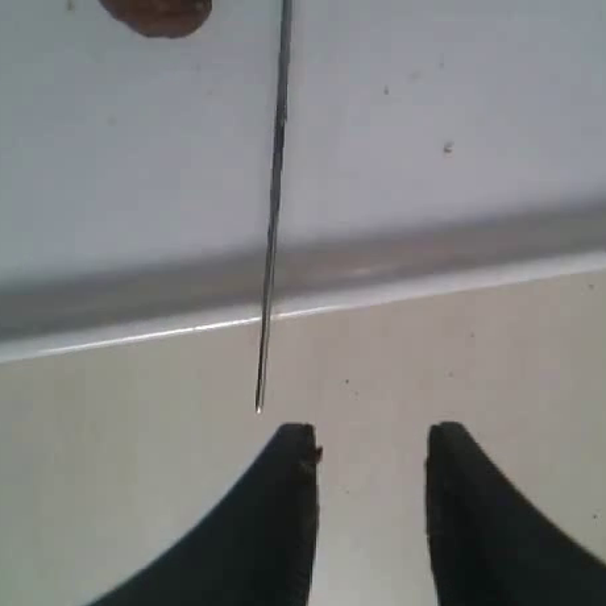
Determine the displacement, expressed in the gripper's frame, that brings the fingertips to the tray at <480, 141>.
32 millimeters to the right; 48 millimeters up; 91 millimeters forward

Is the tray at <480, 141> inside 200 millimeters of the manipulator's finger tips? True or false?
True

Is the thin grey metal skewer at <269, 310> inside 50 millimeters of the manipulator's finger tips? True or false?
False

